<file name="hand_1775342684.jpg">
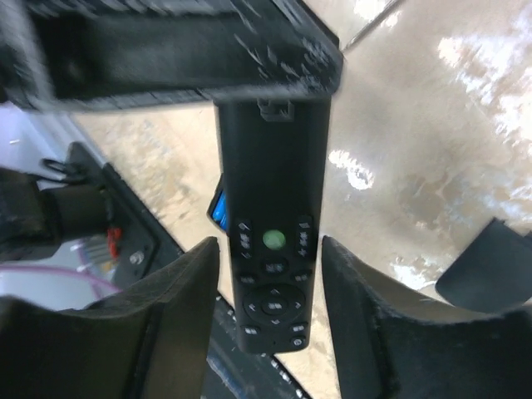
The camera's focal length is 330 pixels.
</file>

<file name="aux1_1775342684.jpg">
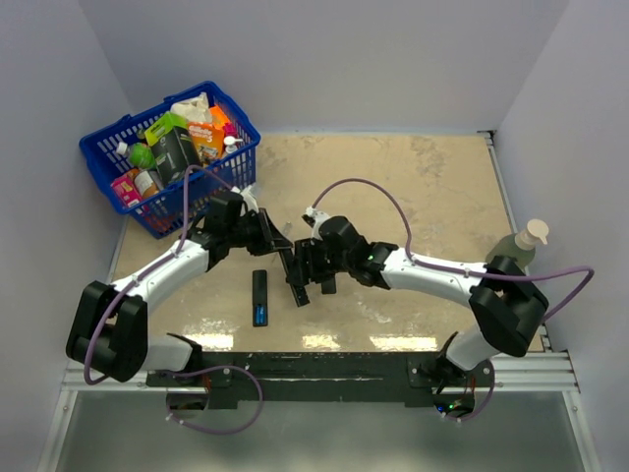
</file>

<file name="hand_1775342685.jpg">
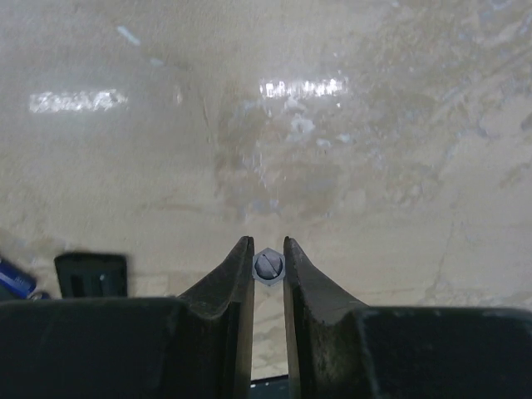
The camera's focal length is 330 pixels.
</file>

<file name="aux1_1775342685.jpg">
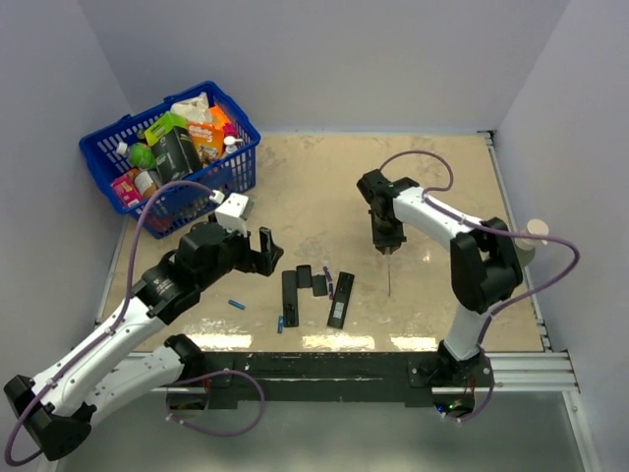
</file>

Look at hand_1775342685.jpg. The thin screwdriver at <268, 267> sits 1.0 inches from the gripper's fingertips.
